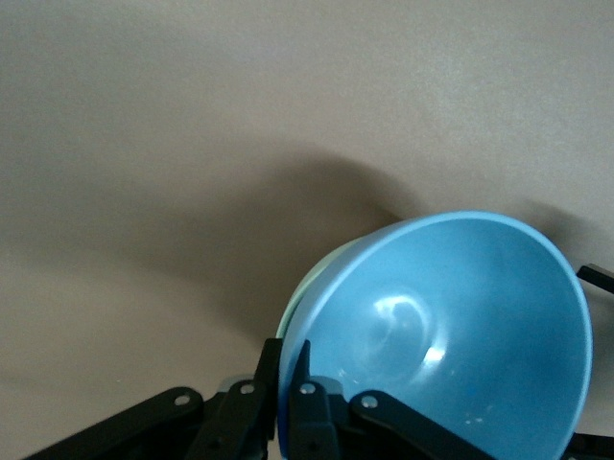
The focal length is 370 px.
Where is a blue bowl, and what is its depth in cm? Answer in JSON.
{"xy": [453, 311], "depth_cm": 19.0}
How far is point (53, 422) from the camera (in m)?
0.273
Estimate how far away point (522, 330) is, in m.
0.173
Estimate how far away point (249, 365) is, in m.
0.260
